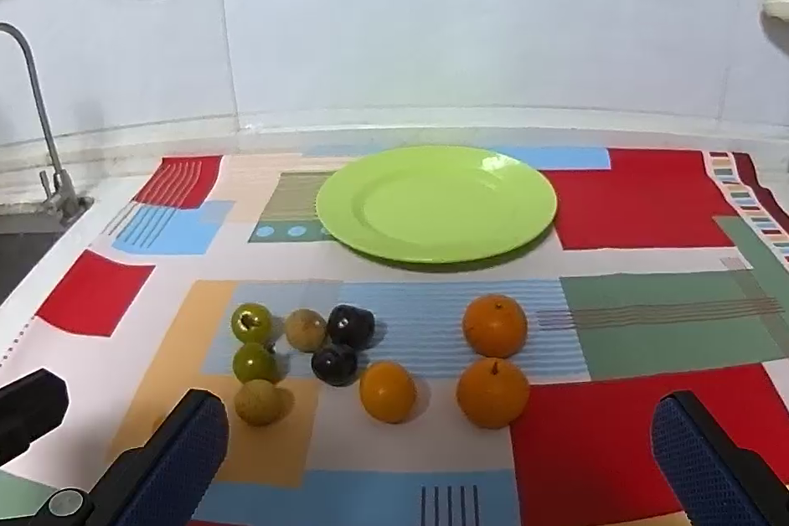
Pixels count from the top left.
If a flashlight at the tap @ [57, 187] were aimed straight at the yellow fruit @ [388, 394], which way across the photo would its beam point, right or left?
Answer: Right.
Counting sideways only, which of the tap or the yellow fruit @ [388, 394] sits farther from the left side of the frame?
Answer: The yellow fruit.
Starting a slow downward pan at the top of the picture, which would a viewer see before the other: the yellow fruit @ [388, 394] or the tap?
Answer: The tap.
Would the lens need a shorter focus distance for the tap than for the yellow fruit @ [388, 394]?
Answer: No.
